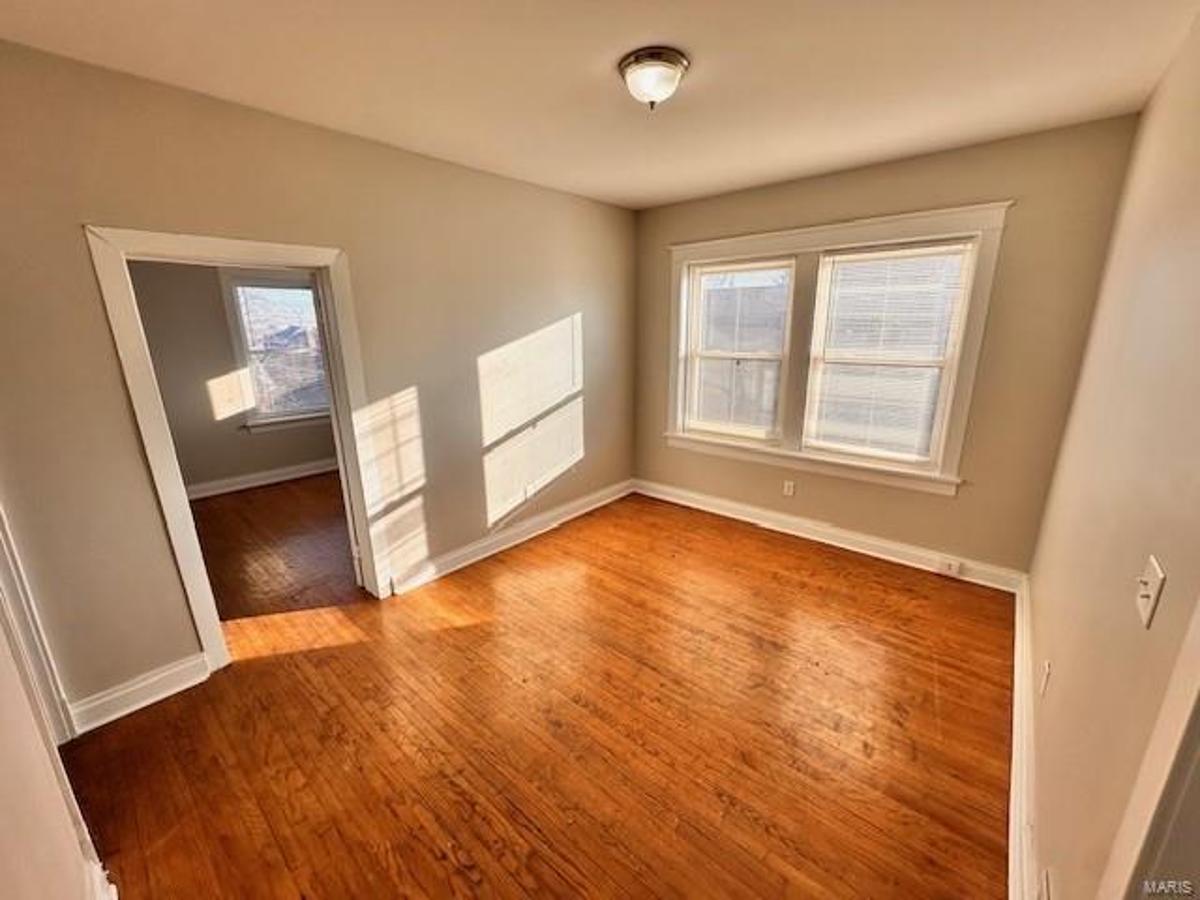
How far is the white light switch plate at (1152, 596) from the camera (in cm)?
96.2
